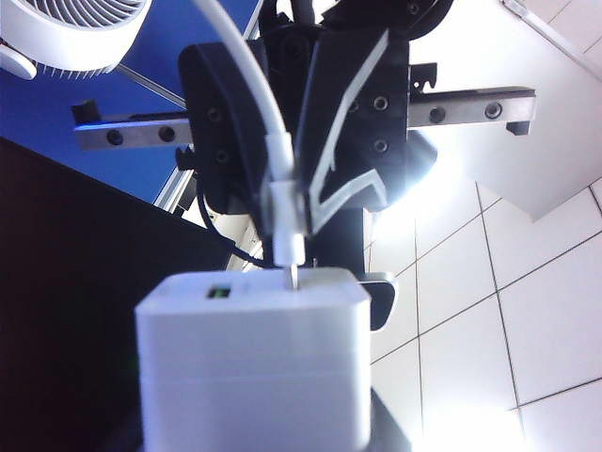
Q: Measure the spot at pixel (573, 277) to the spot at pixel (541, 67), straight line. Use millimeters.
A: 1119 mm
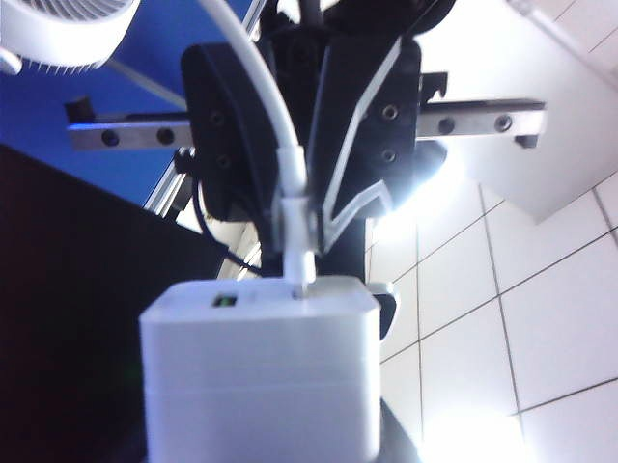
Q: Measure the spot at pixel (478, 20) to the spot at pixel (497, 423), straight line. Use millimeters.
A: 2050 mm
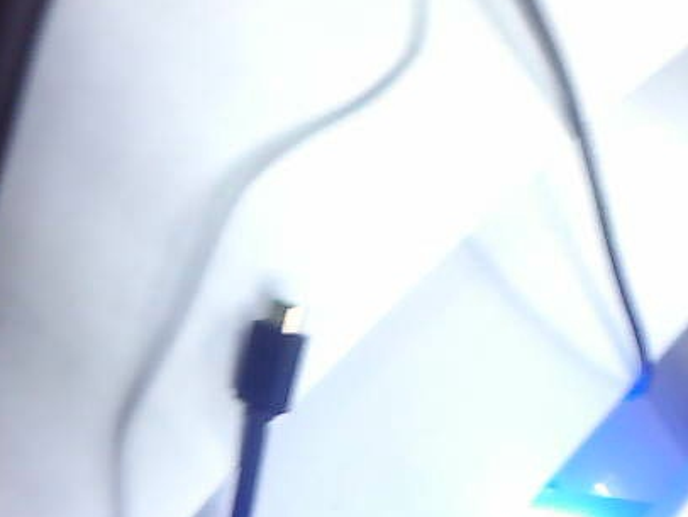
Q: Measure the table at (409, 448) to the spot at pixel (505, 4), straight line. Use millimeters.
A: 205 mm
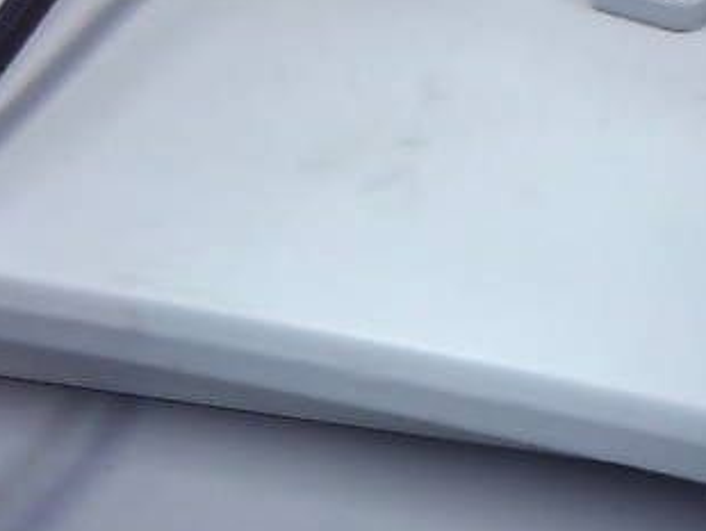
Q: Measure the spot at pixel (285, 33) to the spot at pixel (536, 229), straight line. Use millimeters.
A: 67 mm
